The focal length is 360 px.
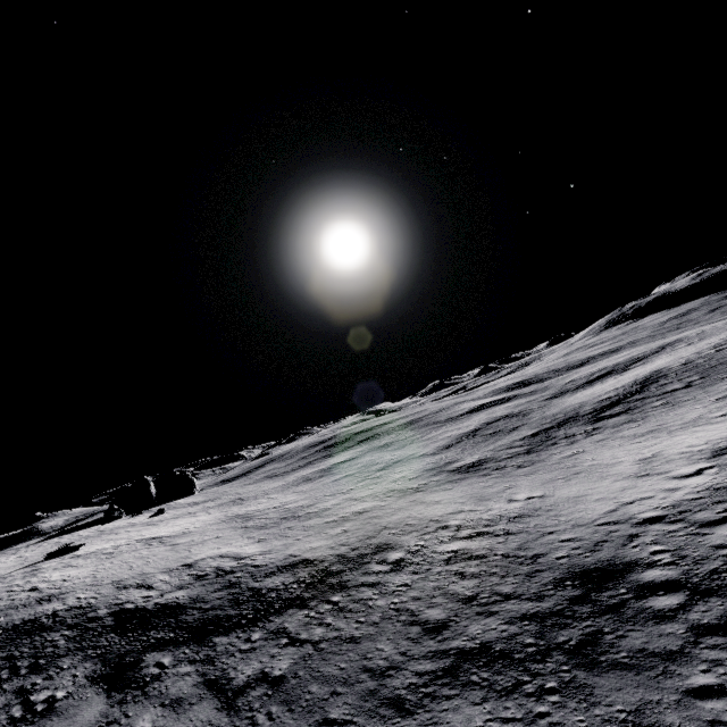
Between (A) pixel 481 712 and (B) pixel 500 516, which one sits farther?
(B) pixel 500 516

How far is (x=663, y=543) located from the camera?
14008 mm

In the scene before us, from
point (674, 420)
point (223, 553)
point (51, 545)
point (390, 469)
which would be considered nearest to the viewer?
point (674, 420)

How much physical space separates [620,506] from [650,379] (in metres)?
28.6

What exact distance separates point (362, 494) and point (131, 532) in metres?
35.4

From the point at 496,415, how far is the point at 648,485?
3832 centimetres

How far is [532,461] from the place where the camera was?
30188mm

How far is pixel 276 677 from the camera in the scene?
14531 millimetres

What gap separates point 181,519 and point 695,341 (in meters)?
76.3

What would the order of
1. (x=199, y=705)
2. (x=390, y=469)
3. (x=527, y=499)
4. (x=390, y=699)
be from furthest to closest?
(x=390, y=469) → (x=527, y=499) → (x=199, y=705) → (x=390, y=699)

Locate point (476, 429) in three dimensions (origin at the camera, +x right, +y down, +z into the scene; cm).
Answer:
(1587, 933, 5103)

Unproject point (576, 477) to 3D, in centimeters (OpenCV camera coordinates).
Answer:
(1372, 736, 2342)

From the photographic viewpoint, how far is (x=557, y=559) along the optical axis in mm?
15625

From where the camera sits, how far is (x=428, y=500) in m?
28.9

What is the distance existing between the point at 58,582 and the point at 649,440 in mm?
46016

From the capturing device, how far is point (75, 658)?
19234mm

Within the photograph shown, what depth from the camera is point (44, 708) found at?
52.7ft

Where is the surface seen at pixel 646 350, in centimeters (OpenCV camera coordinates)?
(4639, -214, 5950)

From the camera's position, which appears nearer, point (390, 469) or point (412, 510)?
point (412, 510)

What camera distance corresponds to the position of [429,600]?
16109mm

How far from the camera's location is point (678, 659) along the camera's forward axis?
31.3 ft

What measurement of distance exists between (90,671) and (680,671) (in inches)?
962

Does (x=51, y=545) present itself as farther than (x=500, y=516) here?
Yes
